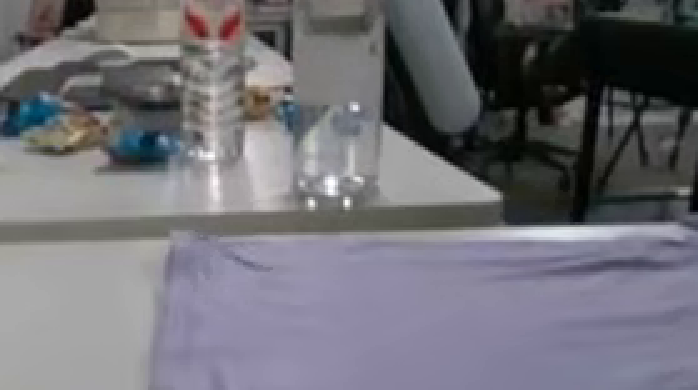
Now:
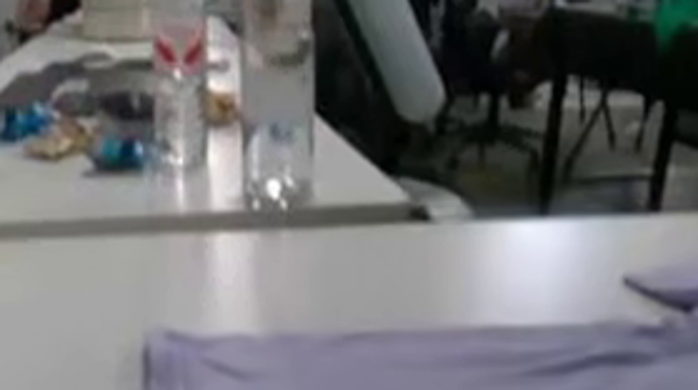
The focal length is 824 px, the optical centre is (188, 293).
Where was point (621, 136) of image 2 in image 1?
[654, 154]
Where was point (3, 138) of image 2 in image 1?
[4, 132]
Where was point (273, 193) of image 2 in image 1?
[331, 191]
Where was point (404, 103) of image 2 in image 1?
[437, 112]
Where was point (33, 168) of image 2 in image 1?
[37, 163]
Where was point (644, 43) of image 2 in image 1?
[693, 51]
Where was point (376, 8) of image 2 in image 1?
[410, 10]
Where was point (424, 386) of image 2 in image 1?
out of view
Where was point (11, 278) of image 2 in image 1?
[0, 292]
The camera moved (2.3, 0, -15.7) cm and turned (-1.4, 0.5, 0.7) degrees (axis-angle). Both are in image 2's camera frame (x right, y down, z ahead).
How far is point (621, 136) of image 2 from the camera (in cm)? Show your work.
In image 1: (654, 154)
Lens distortion: small
With the camera's turn undone = (654, 154) rotated by (1.4, -0.5, -0.7) degrees = (645, 128)
Disparity in x = 645 - 621 = 24 px
Pixels from centre = 645 - 188 = 457 px
Depth = (focal length * move right - pixels from centre * move ahead) / disparity = (824 * 2.3 - 457 * (-15.7)) / 24 = (1895.2 - (-7174.9)) / 24 = 9070.1 / 24 = 377.9 cm
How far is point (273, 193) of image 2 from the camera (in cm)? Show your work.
In image 1: (331, 191)
Lens distortion: small
With the camera's turn undone = (331, 191) rotated by (1.4, -0.5, -0.7) degrees = (323, 169)
Disparity in x = 323 - 273 = 50 px
Pixels from centre = 323 - 188 = 135 px
Depth = (focal length * move right - pixels from centre * move ahead) / disparity = (824 * 2.3 - 135 * (-15.7)) / 50 = (1895.2 - (-2119.5)) / 50 = 4014.7 / 50 = 80.3 cm
